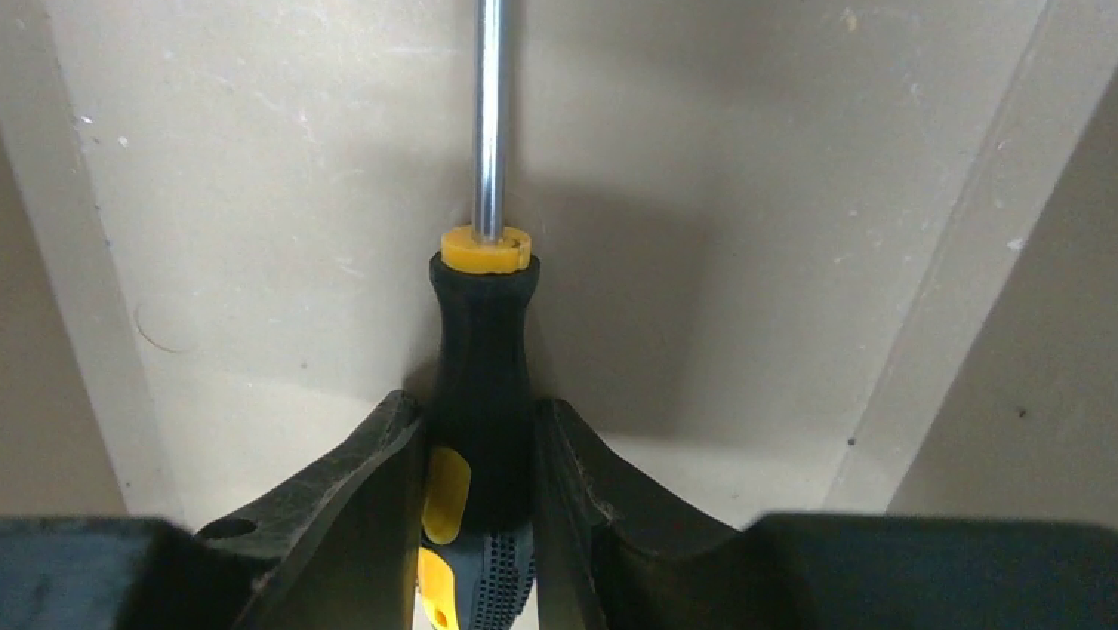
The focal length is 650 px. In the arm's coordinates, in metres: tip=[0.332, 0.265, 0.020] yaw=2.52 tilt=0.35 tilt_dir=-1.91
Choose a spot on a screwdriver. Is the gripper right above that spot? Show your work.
Screwdriver: at (476, 561)
Going straight down, the gripper lands at: (478, 405)
Gap right in the picture ≈ 0.003 m
Gap up in the picture ≈ -0.016 m
Picture right, in the arm's axes = (cos(yaw), sin(yaw)) = (cos(2.52), sin(2.52)) = (-0.813, 0.582)
Picture up, in the arm's axes = (-sin(yaw), cos(yaw)) = (-0.582, -0.813)
Move = gap right * picture right + gap up * picture up = 0.003 * (-0.813, 0.582) + (-0.016) * (-0.582, -0.813) = (0.007, 0.015) m
Target = tip + move = (0.332, 0.265) + (0.007, 0.015) = (0.339, 0.280) m
Distance to move = sqrt(0.007^2 + 0.015^2) = 0.017 m
Lined up (within 0.02 m)? 0.017 < 0.02, so yes
